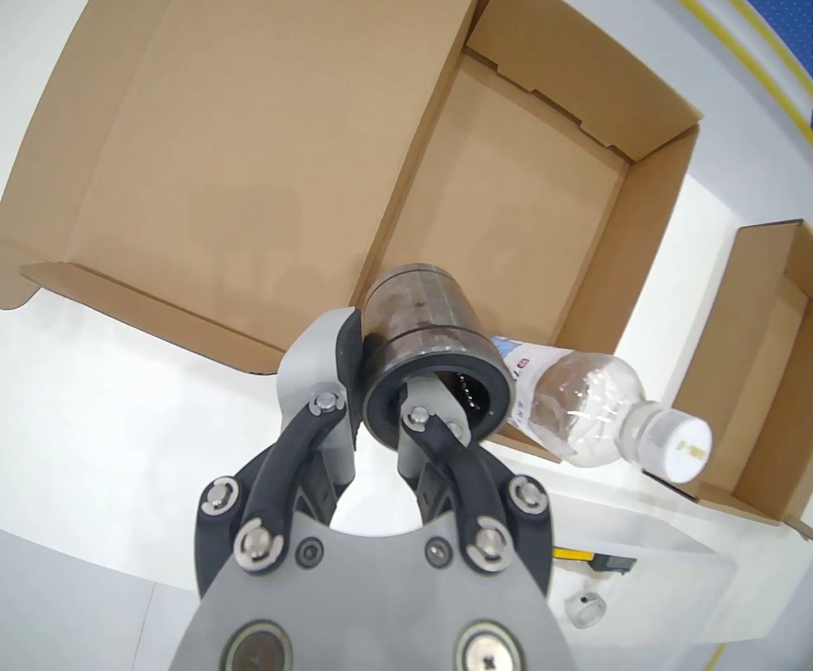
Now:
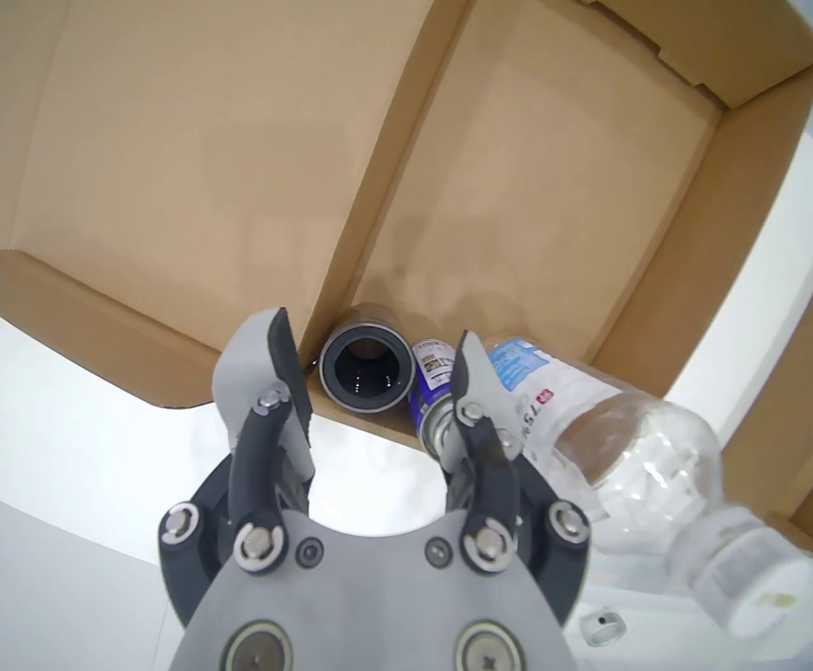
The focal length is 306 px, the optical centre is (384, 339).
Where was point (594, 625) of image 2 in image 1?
[577, 605]
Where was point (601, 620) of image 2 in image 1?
[583, 600]
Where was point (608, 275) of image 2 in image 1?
[556, 286]
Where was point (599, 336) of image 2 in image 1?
[554, 334]
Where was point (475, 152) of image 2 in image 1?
[453, 196]
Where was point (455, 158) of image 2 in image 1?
[439, 200]
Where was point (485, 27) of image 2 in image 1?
[457, 107]
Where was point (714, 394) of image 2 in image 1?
[648, 379]
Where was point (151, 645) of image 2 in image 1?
out of view
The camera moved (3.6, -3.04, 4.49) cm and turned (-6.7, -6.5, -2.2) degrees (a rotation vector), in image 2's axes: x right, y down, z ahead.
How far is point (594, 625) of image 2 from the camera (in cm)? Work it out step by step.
Match in image 1: (577, 605)
Lens distortion: too large to triangulate
Depth by eye ≈ 31.5 cm
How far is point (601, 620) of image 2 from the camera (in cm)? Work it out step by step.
Match in image 1: (583, 600)
Lens distortion: too large to triangulate
Depth by eye ≈ 31.6 cm
